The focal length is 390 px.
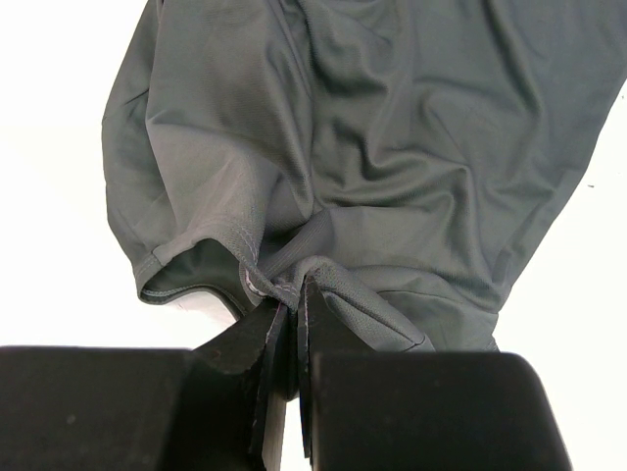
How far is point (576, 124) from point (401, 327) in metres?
0.211

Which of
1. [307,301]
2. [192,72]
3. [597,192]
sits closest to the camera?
[307,301]

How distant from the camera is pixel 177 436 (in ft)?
0.101

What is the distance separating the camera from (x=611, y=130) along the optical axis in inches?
11.23

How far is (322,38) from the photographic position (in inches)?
10.01

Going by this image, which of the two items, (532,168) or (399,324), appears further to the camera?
(532,168)

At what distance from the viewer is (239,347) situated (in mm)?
80

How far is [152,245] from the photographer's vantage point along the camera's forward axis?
0.841 ft

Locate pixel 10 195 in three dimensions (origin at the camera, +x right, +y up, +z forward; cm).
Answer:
(-24.0, 3.6, 29.9)

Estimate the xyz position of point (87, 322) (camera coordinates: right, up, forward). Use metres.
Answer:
(-0.174, -0.062, 0.293)

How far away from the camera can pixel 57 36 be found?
304 mm

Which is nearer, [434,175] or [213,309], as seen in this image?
[434,175]

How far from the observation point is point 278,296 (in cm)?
11.7

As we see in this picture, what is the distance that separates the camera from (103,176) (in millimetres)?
298

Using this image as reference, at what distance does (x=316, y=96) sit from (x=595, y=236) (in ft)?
0.753

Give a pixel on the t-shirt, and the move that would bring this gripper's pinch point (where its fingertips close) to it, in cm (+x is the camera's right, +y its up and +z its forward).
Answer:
(392, 147), offset (6.1, 8.2, 12.0)

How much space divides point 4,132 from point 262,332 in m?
0.334

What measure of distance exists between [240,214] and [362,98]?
0.138 m
